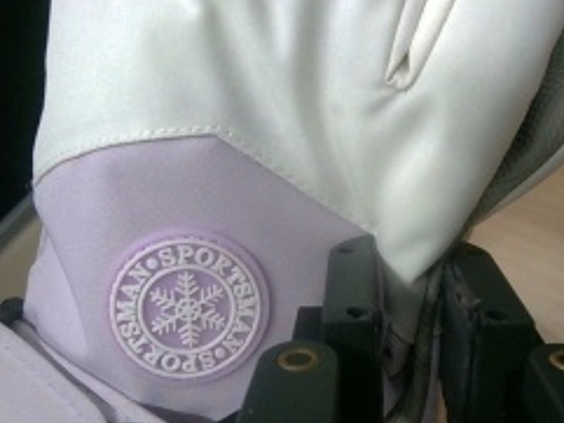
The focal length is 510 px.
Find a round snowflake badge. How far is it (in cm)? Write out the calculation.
Pixel: (188, 290)
Endpoints: (111, 307), (265, 307)
Span in the image = 265 − 111 = 154 px
True span ≈ 2.8 cm
Depth = focal length × true span ÷ span in the image = 510 × 2.8 ÷ 154 = 9.3 cm
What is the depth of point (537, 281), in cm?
26.9
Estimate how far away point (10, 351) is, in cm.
9.6
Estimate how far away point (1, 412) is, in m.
0.093
